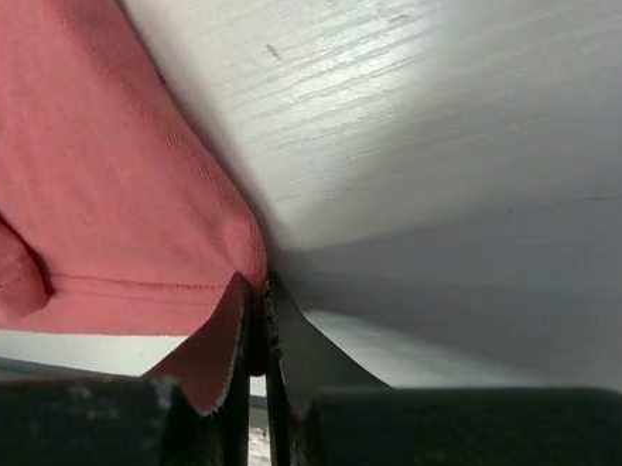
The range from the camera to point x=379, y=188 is 11 centimeters.
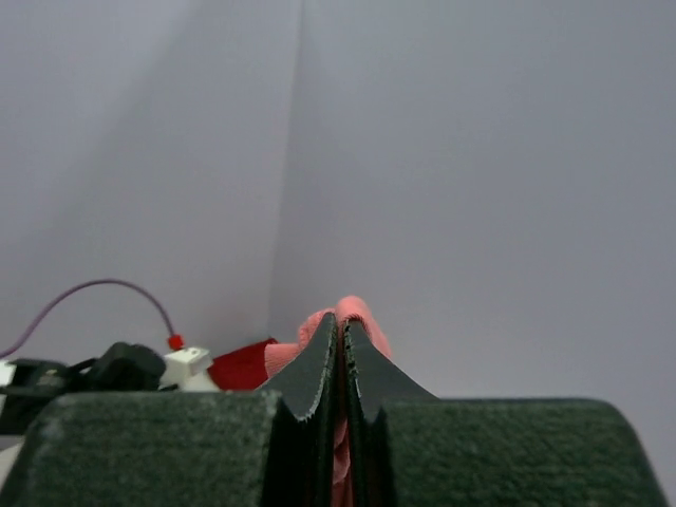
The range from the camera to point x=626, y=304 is 61 centimeters.
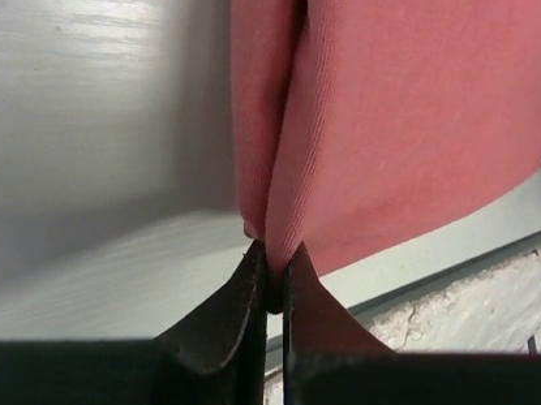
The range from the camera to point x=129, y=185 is 14 centimeters.
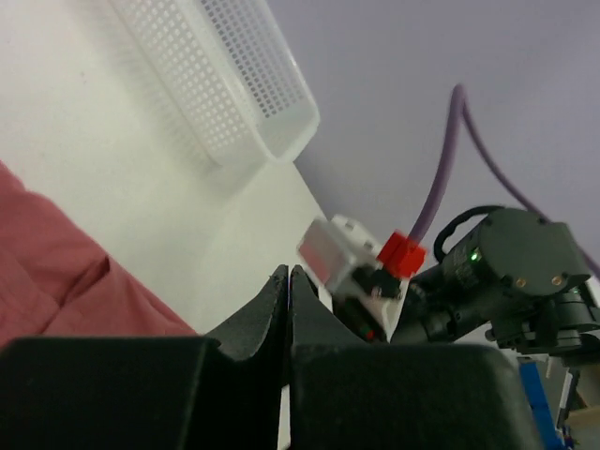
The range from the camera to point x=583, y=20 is 54 centimeters.
